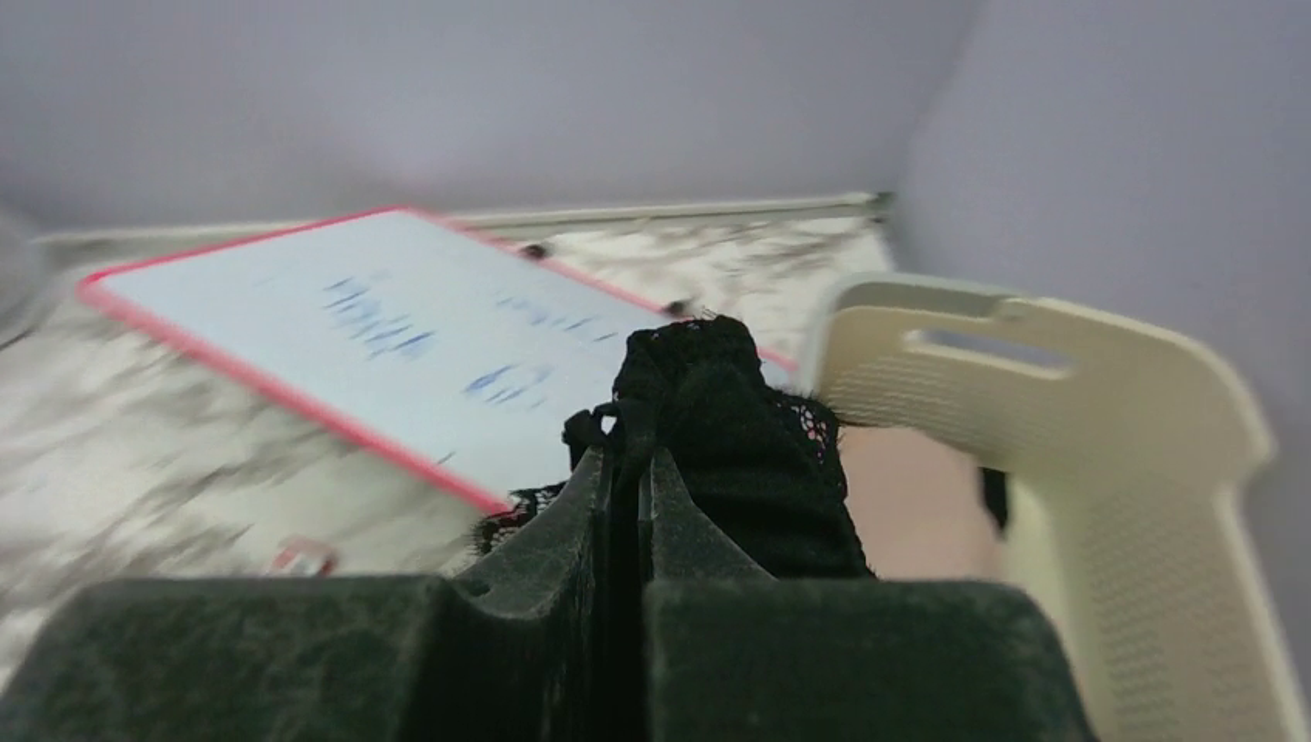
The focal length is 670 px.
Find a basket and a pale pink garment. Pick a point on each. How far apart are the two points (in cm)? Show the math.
Basket: pixel (1116, 424), depth ≈ 45.6 cm
Pale pink garment: pixel (926, 529), depth ≈ 44.8 cm
Difference across the image ≈ 15.2 cm
Depth difference = 45.6 - 44.8 = 0.8 cm
Straight-line distance = √(difference across the image² + depth difference²) = √(15.2² + 0.8²) = 15.2 cm
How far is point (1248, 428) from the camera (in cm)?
37.9
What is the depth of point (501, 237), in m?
0.68
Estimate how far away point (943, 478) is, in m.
0.47
